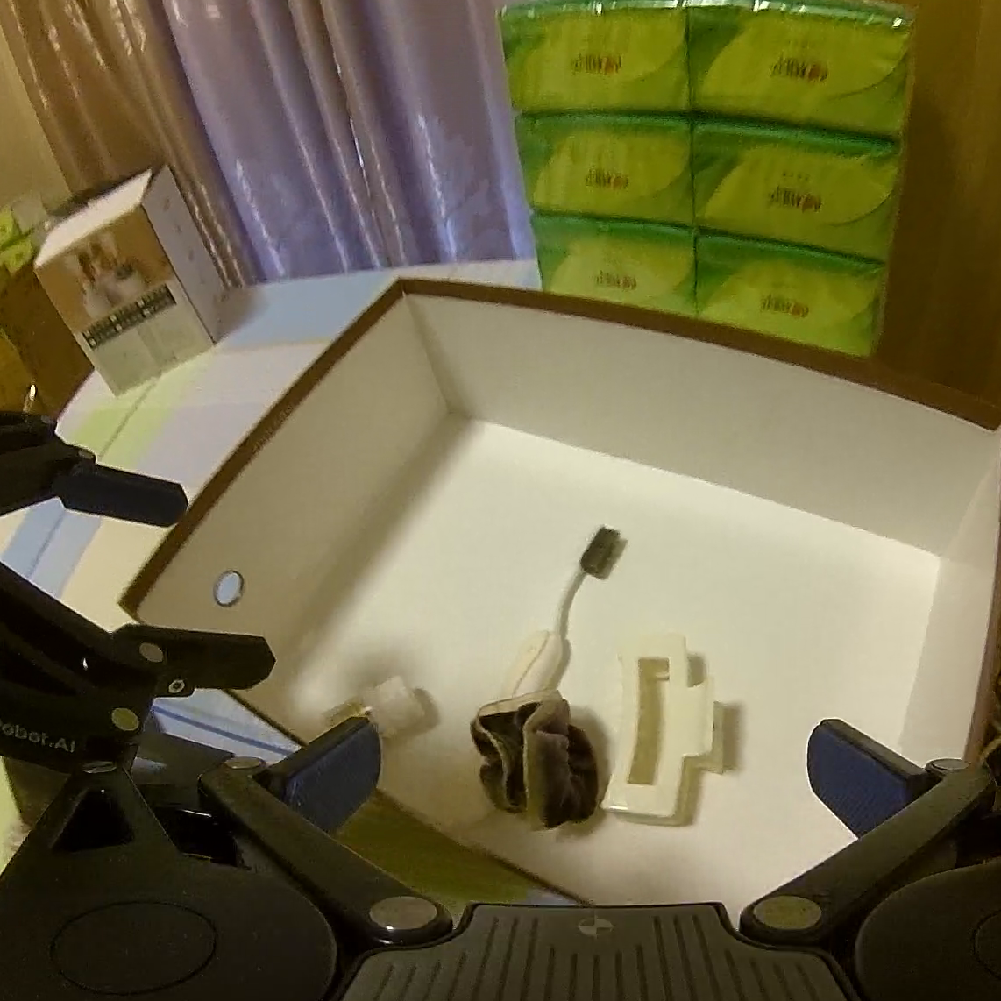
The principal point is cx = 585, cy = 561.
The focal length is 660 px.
Q1. how far is the brown scrunchie from the camera along each axis (x right, y up, z backward)? give three numbers in mm.
A1. (-22, -79, -260)

